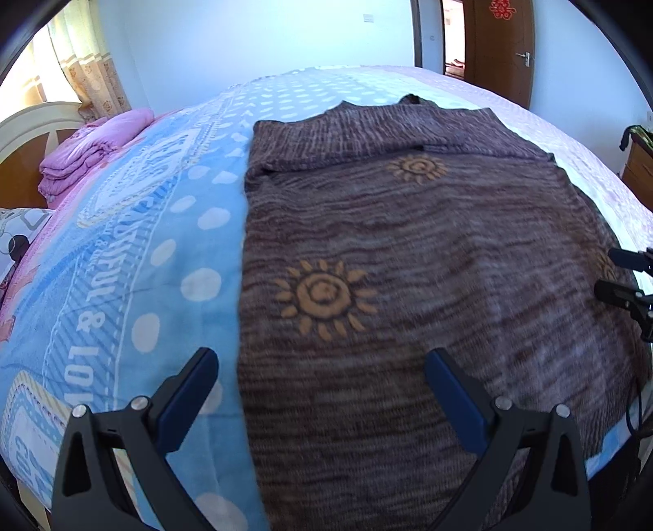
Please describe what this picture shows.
The picture shows a dark brown knitted garment with sun-shaped designs laid out on a bed with a blue patterned cover, with black gripper jaws in the foreground and a wooden door in the background.
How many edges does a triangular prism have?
A triangular prism has nine edges.
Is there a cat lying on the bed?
No, there is no cat on the bed.
what is distance of the point at [322, 324] to the camera
In centimeters, please.
13 cm
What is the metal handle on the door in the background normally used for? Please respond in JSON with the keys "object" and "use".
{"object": "door handle", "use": "opening and closing the door"}
Find the distance between the blue dotted blanket at [135, 262] and the camera. In centimeters, please.
18 cm
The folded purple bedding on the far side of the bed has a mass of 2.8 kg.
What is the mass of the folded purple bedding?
2.8 kg
